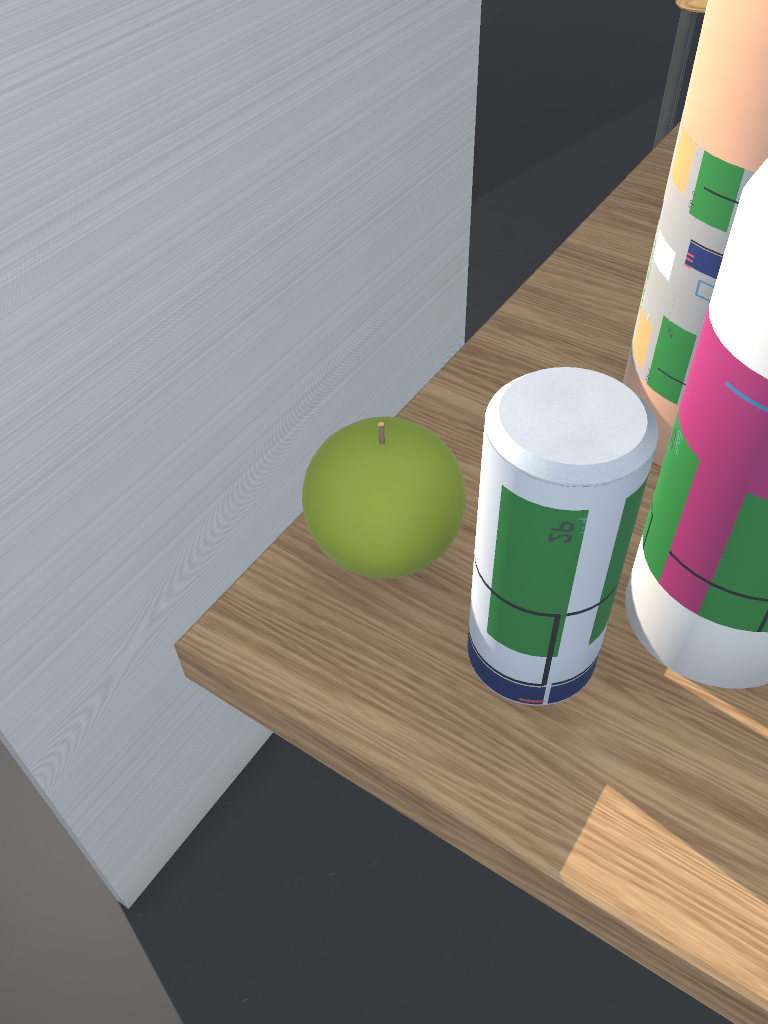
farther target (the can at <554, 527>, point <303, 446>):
point <303, 446>
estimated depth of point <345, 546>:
14.3 in
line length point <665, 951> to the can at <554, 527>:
5.9 in
